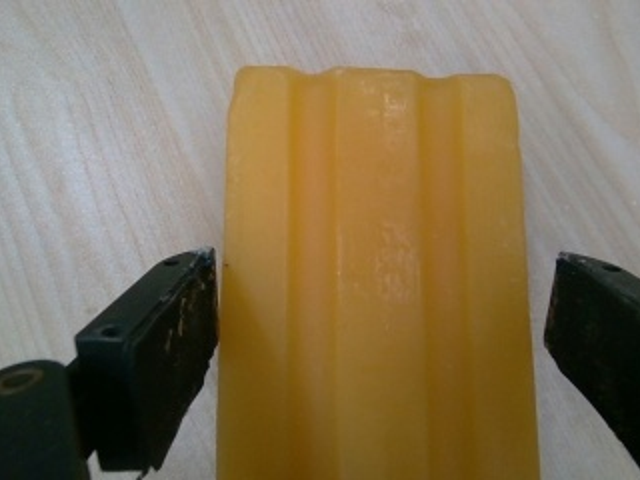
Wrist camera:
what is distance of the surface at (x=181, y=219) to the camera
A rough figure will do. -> roughly 13 centimeters
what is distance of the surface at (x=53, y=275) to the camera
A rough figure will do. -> roughly 13 centimeters
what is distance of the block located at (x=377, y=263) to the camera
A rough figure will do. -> roughly 10 centimeters
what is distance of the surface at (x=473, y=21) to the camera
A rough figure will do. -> roughly 14 centimeters
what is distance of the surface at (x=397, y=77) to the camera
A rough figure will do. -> roughly 11 centimeters
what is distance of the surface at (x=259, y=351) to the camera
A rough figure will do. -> roughly 10 centimeters
